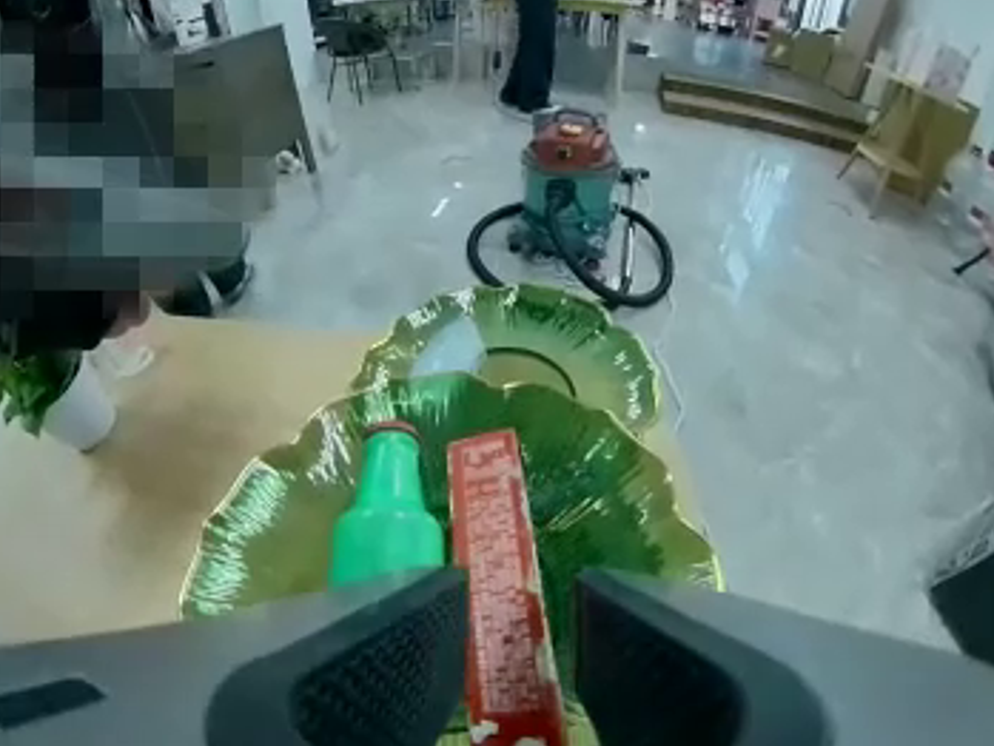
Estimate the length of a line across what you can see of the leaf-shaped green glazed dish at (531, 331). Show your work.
Physical size: about 18.8 cm
Opposite edges: (394, 329), (656, 369)
Size in the image = sqrt((656 - 394)^2 + (369 - 329)^2) = 265 px
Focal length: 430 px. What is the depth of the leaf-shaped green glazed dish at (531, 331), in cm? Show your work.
Depth = focal length * physical size / size in the image = 430 * 18.8 / 265 = 30.5 cm
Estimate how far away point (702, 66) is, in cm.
322.2
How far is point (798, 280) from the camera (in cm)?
143.4
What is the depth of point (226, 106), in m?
1.386
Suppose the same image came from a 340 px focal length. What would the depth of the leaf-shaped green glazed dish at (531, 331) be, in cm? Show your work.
Depth = focal length * physical size / size in the image = 340 * 18.8 / 265 = 24.1 cm
